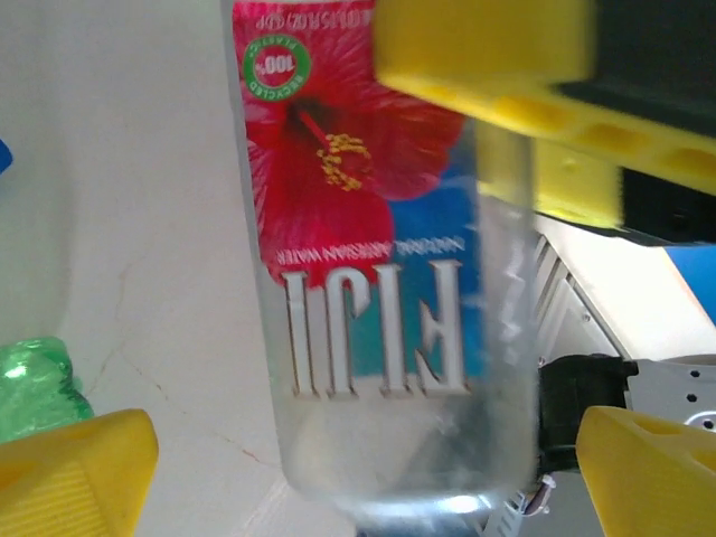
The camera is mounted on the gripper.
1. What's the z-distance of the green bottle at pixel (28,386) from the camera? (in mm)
196
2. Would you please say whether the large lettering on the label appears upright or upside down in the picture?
The large lettering appears upside down.
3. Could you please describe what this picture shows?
A clear FIJI water bottle is seen up close among a gripper's yellow fingers, with a shiny green plastic item at the left and some machinery at the right.
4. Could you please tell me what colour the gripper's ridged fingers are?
Yellow
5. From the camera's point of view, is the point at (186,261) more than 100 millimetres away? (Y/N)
Y.
